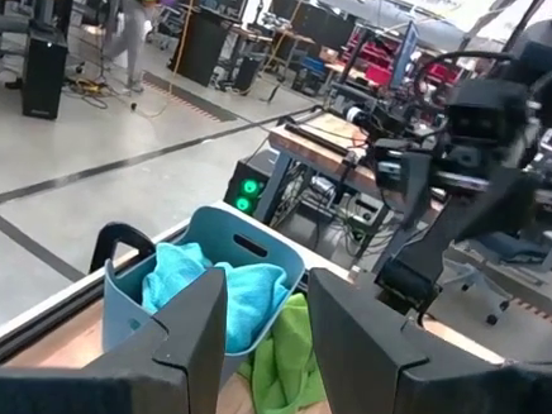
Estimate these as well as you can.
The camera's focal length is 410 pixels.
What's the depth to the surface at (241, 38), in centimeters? approximately 577.6 cm
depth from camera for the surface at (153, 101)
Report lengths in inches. approximately 174.3 in
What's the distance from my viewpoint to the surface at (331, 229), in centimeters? approximately 291.5 cm
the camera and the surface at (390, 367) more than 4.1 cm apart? yes
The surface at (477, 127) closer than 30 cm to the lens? no
